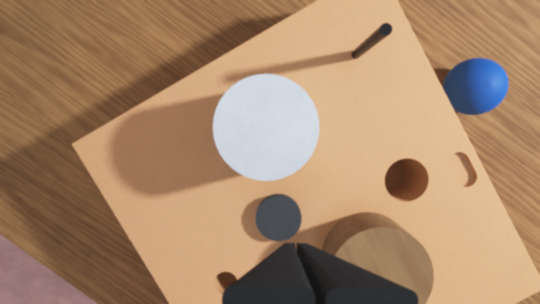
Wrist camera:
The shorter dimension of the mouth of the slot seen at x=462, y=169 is 1.2 centimetres.
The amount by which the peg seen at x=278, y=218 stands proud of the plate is 0.6 centimetres.
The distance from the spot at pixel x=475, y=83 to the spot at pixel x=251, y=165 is 16.9 centimetres.
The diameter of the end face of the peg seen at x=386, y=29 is 0.5 centimetres.
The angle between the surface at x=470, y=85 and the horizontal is 37°.
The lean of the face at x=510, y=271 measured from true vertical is 90°.
